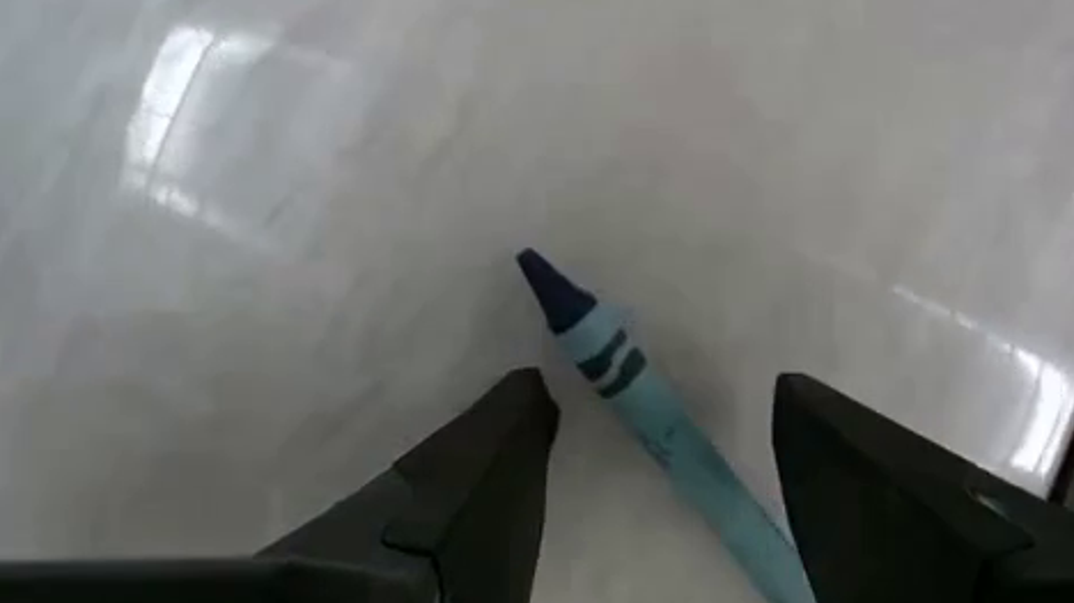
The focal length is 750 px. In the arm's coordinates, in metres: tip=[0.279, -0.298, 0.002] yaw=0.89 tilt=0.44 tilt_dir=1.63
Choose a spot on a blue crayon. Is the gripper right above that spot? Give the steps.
Blue crayon: pixel (641, 381)
Spot straight below the gripper: (655, 409)
Error right in the image ≈ -0.002 m
Error up in the image ≈ 0.005 m
Image right, in the arm's axes = (cos(yaw), sin(yaw)) = (cos(0.89), sin(0.89)) = (0.629, 0.777)
Image up, in the arm's axes = (-sin(yaw), cos(yaw)) = (-0.777, 0.629)
Move = error right · image right + error up · image up = -0.002 · (0.629, 0.777) + 0.005 · (-0.777, 0.629) = (-0.005, 0.002) m
Goal = tip + move = (0.279, -0.298) + (-0.005, 0.002) = (0.274, -0.296) m
Distance to move = √((-0.005)² + 0.002²) = 0.005 m
Lined up (within 0.02 m)? 0.005 < 0.02, so yes
